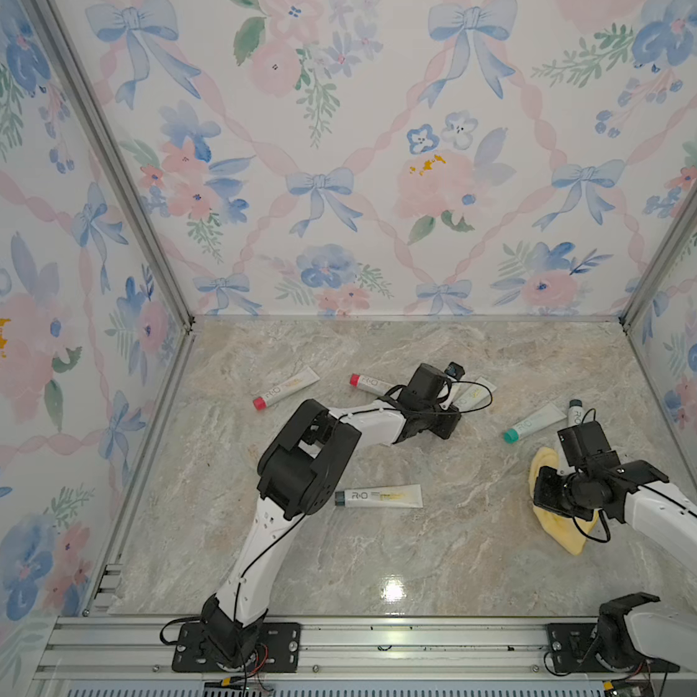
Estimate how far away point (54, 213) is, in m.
0.78
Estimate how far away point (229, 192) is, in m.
0.99
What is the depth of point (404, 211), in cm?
102.8
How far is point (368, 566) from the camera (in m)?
0.84
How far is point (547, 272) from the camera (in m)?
1.16
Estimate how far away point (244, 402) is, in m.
1.06
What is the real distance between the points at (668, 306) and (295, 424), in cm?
97.5
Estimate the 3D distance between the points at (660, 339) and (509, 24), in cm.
79.2
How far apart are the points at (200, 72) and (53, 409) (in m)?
0.63
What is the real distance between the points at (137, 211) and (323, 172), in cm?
40.9
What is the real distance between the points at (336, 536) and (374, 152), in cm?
75.5
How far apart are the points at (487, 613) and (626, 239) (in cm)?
86.8
